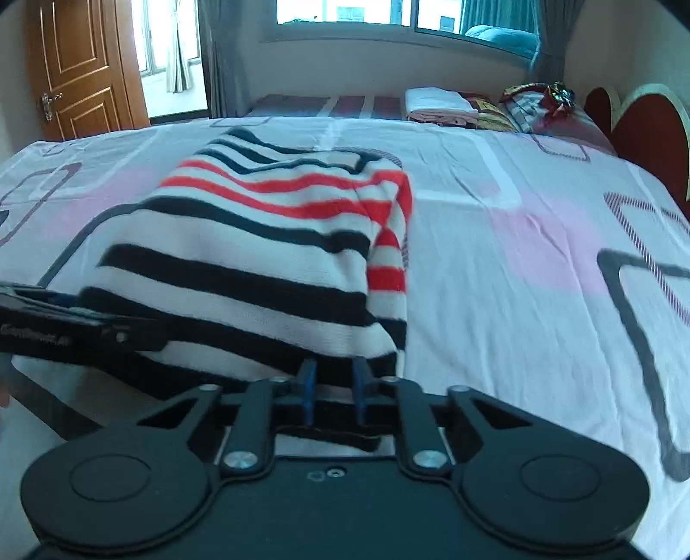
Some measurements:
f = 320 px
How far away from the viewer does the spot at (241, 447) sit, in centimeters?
roughly 6.2 centimeters
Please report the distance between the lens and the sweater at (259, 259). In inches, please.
roughly 7.1 inches
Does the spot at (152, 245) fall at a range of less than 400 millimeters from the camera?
yes
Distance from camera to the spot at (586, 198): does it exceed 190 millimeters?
yes
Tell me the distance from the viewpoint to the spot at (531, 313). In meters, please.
roughly 0.209 meters
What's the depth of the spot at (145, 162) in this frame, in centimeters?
roughly 39.1 centimeters
